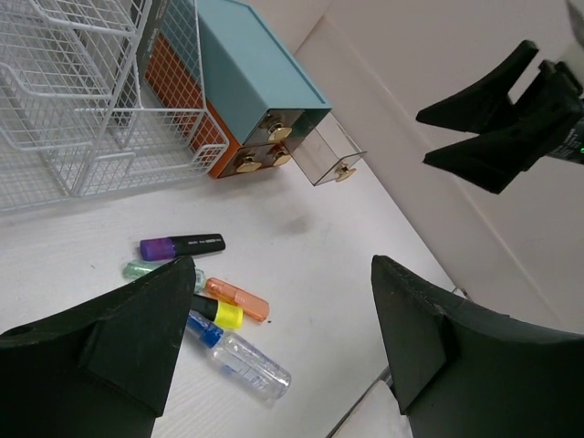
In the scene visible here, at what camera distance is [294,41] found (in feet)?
3.03

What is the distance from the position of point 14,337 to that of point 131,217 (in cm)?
36.8

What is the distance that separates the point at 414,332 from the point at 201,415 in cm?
31.0

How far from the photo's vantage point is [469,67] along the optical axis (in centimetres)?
72.4

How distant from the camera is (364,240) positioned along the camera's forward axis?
68.4 centimetres

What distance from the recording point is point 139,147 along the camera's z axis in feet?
1.55

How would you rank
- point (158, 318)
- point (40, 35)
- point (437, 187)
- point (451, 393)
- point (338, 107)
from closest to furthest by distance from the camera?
point (451, 393) → point (158, 318) → point (40, 35) → point (437, 187) → point (338, 107)

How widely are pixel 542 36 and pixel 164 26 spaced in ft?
2.15

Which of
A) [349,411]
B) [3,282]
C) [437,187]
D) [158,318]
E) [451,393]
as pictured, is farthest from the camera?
[437,187]

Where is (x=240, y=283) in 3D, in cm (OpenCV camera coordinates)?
(-6.8, 7.5, 45.3)

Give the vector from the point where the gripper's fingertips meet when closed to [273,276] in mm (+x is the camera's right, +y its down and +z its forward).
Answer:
(-23, 56, 343)

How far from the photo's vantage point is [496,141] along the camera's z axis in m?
0.31

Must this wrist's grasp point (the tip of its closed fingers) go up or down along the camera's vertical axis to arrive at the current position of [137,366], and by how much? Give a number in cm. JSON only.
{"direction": "down", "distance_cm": 2.3}

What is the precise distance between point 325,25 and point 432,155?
2.336 ft

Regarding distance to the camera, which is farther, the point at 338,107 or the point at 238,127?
the point at 338,107

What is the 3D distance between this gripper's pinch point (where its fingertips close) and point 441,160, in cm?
25.5

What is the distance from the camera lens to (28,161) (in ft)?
1.22

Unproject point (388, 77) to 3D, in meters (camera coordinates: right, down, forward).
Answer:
(0.219, -0.343, 0.829)

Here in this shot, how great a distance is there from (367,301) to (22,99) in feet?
1.78

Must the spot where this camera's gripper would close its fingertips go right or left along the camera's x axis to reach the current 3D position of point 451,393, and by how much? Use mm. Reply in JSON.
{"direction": "right", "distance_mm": 39}

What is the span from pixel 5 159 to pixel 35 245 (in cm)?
10.3

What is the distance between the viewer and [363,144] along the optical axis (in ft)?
2.94

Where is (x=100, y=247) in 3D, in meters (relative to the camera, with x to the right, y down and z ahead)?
(-0.201, 0.024, 0.368)

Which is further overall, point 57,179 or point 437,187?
point 437,187

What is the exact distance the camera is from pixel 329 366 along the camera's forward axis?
1.523 ft

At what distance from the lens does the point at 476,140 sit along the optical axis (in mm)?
323

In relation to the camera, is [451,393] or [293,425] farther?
[293,425]
